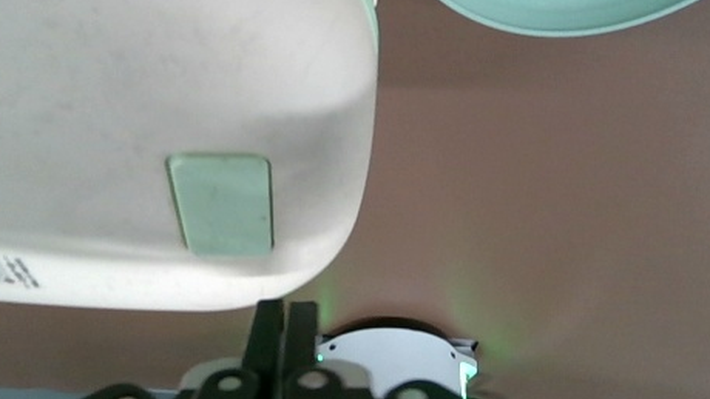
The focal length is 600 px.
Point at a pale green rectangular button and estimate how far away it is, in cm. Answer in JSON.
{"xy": [221, 201], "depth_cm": 15.6}
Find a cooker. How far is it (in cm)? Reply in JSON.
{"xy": [91, 36], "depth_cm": 12.2}
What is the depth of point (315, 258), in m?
0.187
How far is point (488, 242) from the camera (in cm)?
49.2
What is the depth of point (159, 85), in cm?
13.0
